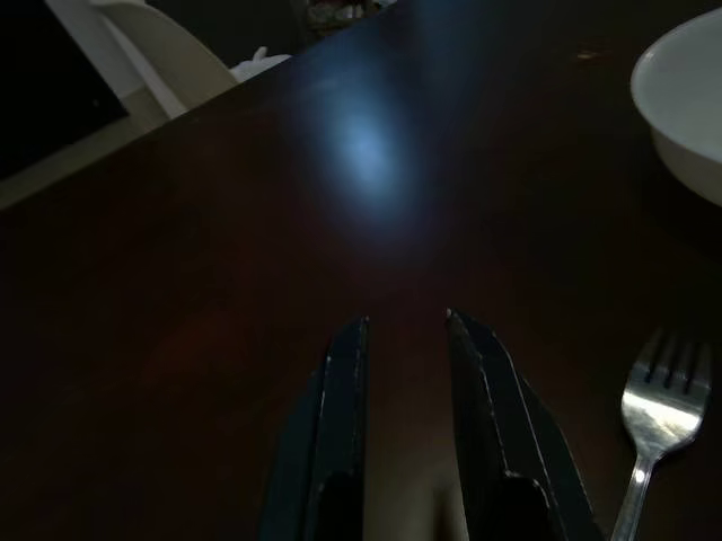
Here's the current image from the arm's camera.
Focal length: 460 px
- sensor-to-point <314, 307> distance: 235 mm
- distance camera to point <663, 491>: 143 mm
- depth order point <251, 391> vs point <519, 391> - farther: Point <251, 391>
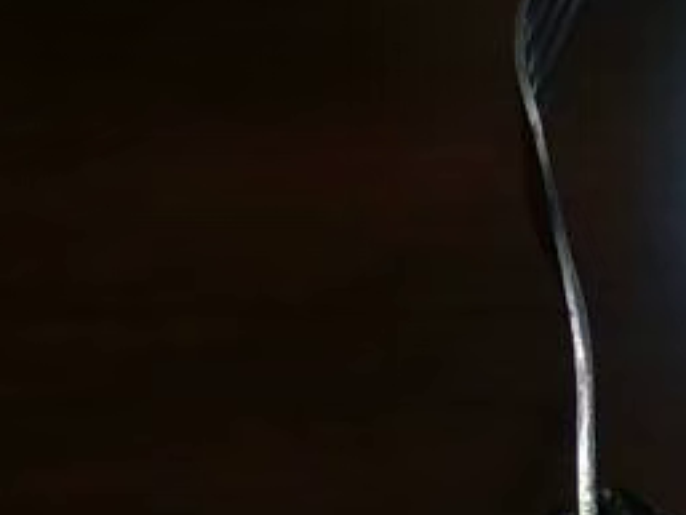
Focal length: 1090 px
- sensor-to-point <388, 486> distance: 181 mm
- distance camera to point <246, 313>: 217 mm
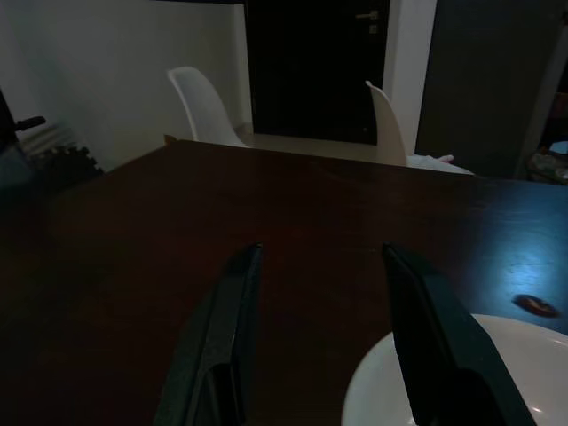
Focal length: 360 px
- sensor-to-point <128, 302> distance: 277 mm
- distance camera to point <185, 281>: 297 mm
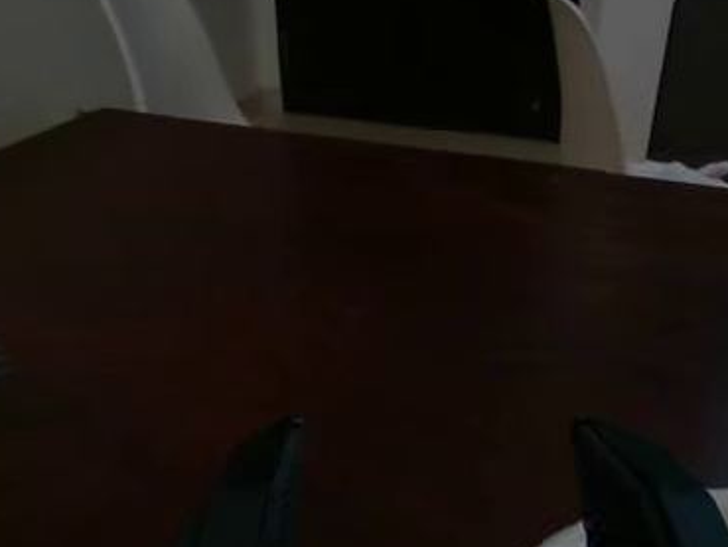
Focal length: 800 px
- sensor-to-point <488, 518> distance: 231 mm
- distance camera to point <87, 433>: 270 mm
